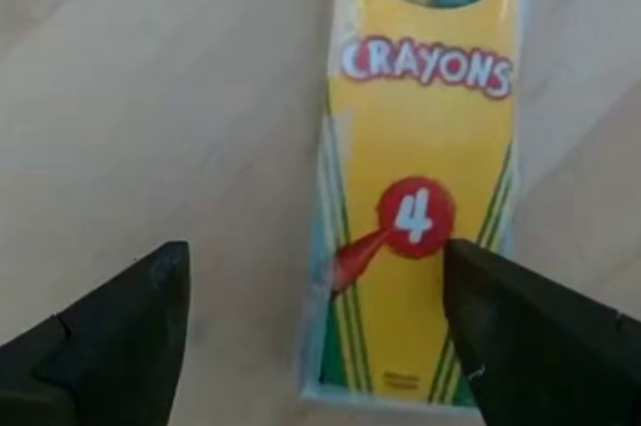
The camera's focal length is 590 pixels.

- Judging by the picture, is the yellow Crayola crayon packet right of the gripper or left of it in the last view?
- right
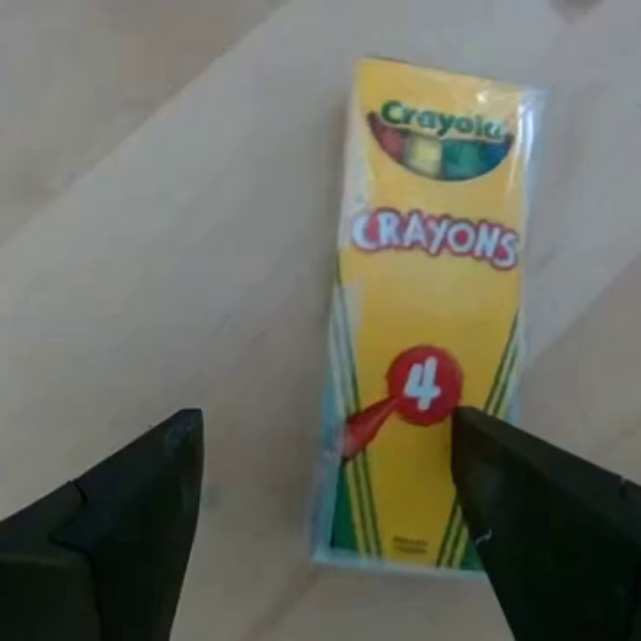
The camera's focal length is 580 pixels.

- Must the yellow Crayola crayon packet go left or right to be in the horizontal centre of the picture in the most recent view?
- left
